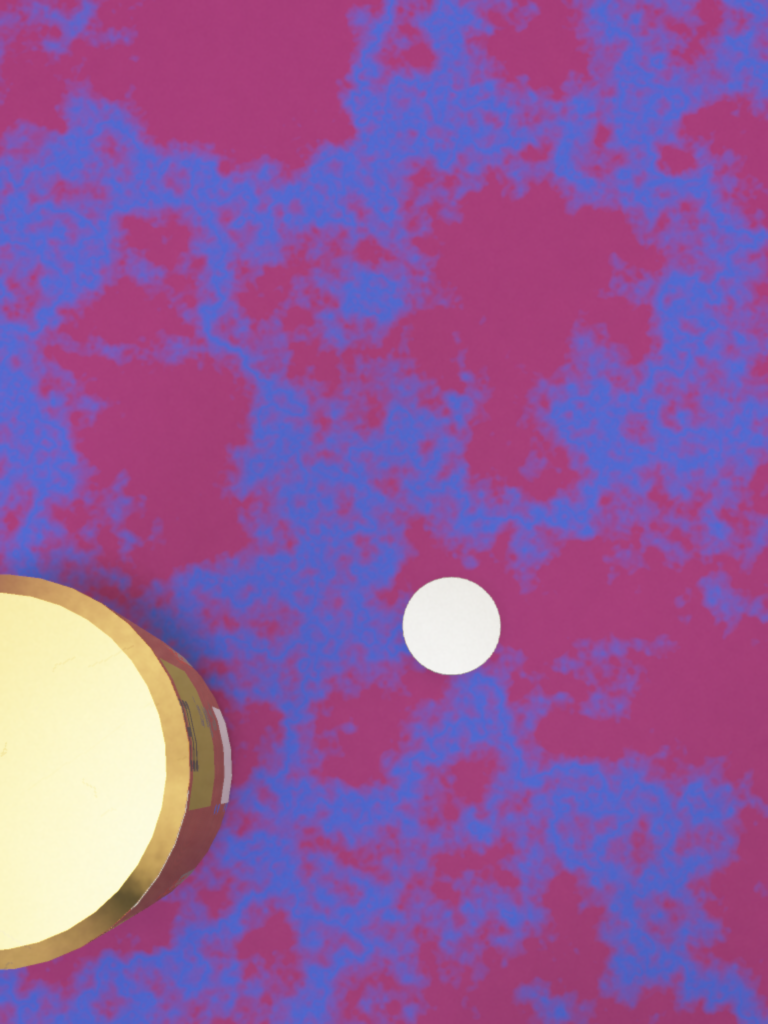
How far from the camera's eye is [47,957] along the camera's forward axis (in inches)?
12.94

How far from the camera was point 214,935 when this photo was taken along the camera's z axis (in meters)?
0.43

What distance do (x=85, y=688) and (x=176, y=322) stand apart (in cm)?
14.8

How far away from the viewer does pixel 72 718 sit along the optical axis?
1.089 feet

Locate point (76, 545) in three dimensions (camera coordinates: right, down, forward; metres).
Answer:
(-0.078, 0.008, 0.447)

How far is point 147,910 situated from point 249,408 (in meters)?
0.13

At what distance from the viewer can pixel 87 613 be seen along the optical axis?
0.34 meters

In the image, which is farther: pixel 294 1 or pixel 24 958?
pixel 294 1

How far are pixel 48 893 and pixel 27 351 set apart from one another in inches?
6.77

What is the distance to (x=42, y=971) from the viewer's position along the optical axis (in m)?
0.43

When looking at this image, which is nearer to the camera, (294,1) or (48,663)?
(48,663)

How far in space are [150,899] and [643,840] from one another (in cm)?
13.4

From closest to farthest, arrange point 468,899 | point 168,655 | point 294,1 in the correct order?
point 168,655 < point 468,899 < point 294,1

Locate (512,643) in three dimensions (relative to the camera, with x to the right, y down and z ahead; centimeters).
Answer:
(3.2, 3.3, 44.5)

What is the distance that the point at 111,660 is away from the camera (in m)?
0.33

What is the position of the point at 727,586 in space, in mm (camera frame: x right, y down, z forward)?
(87, 19, 447)

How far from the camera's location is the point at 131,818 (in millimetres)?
329

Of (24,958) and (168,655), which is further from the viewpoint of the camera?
(168,655)

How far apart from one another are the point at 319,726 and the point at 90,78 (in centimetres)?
18.0

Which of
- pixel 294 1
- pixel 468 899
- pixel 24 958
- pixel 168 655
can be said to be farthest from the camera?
pixel 294 1

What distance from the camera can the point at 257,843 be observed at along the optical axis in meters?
0.44

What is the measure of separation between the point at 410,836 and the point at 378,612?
0.06 metres

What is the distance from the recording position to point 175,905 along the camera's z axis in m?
0.43
